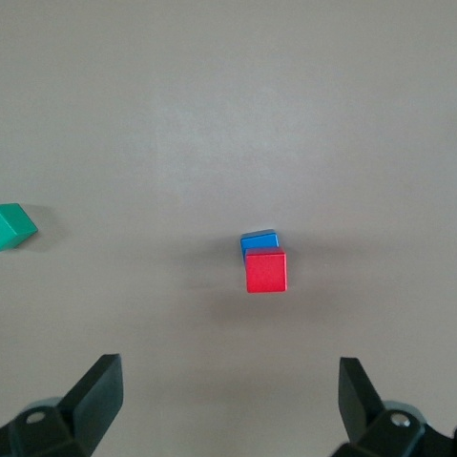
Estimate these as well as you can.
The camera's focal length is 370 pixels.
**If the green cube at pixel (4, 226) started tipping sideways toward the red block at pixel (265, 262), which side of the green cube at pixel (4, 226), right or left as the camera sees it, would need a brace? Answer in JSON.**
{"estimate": "right"}

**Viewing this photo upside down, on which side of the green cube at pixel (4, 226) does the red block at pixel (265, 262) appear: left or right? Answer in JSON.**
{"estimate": "left"}

